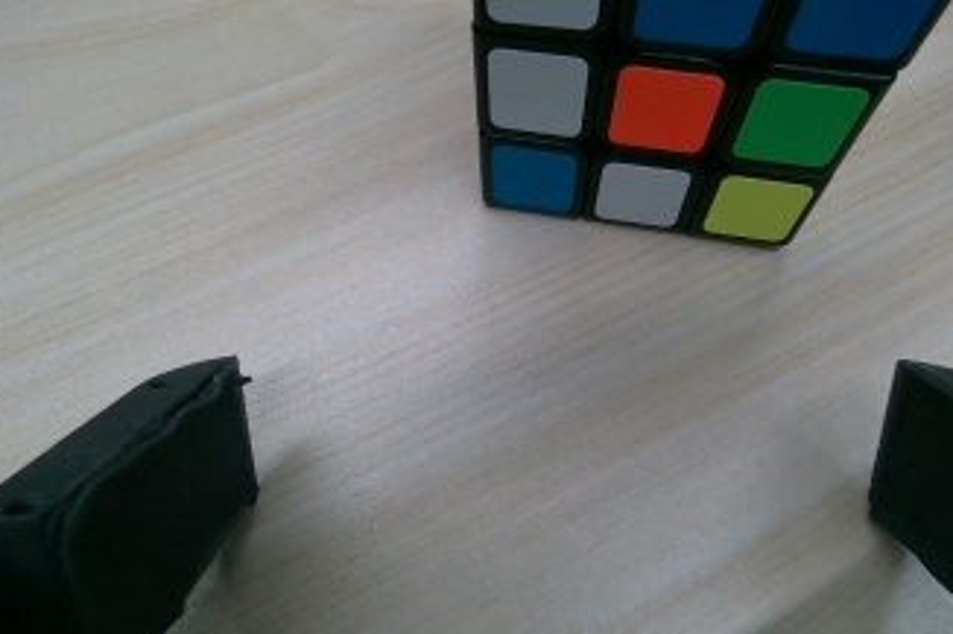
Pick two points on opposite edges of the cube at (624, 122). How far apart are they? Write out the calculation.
Real size ≈ 5.6 cm
Edge pixels: (480, 122), (866, 122)
Size in the image = 866 - 480 = 386 px
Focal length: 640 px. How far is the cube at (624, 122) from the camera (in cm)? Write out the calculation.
Distance = focal length · real size / size in the image = 640 · 5.6 / 386 = 9.3 cm
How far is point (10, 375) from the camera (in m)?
0.106
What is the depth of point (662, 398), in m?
0.104
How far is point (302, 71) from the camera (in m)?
0.137
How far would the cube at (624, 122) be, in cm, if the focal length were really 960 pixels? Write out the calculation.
Distance = focal length · real size / size in the image = 960 · 5.6 / 386 = 13.9 cm
